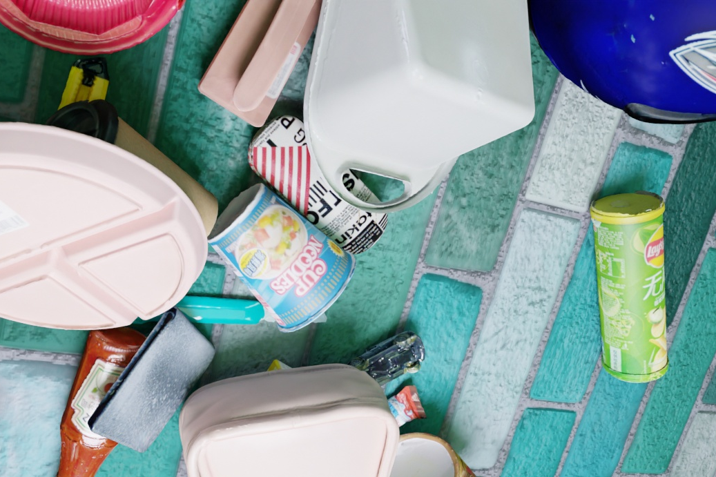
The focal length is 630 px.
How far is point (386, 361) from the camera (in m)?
0.652
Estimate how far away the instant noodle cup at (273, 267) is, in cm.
56.9
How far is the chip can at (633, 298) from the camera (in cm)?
72.6
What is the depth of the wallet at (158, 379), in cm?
56.0
